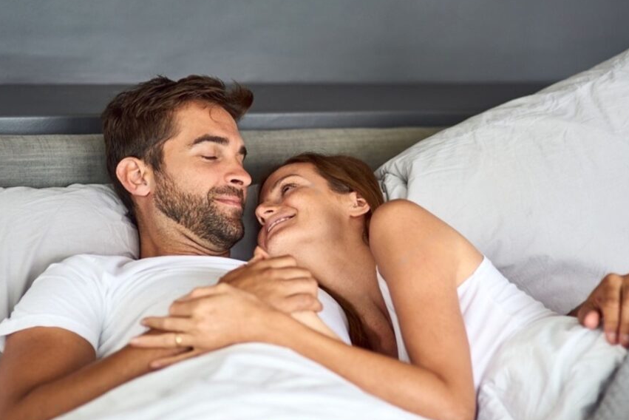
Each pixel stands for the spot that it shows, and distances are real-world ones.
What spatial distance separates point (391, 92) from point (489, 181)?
842mm

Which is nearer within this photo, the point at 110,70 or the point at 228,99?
the point at 228,99

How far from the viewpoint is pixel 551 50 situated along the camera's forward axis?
10.1ft

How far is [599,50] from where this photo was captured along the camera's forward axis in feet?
10.3

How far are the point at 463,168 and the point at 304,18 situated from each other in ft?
3.06

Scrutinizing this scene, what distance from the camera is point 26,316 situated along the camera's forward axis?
1.57 metres

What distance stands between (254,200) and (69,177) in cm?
47

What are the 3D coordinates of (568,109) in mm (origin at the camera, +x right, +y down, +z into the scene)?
(630, -251, 2113)

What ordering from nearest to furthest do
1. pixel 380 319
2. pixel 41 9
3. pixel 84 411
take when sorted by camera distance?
pixel 84 411 < pixel 380 319 < pixel 41 9

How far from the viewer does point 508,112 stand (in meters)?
2.14

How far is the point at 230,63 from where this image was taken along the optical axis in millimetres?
2641

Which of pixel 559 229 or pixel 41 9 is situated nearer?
pixel 559 229

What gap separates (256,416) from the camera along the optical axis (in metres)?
1.27

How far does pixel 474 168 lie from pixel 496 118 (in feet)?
0.58

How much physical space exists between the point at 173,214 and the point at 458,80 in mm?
1430

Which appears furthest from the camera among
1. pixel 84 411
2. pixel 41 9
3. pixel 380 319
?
pixel 41 9

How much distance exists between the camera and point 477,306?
5.13 ft

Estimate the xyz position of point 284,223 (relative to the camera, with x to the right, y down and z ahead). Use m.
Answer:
(-0.07, 0.03, 1.87)

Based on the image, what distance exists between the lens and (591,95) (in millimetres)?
2118

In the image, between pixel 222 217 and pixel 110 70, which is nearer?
pixel 222 217

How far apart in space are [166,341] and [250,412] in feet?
0.72

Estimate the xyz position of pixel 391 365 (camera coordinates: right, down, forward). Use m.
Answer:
(0.12, 0.25, 1.38)

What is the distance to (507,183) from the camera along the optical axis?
201 centimetres
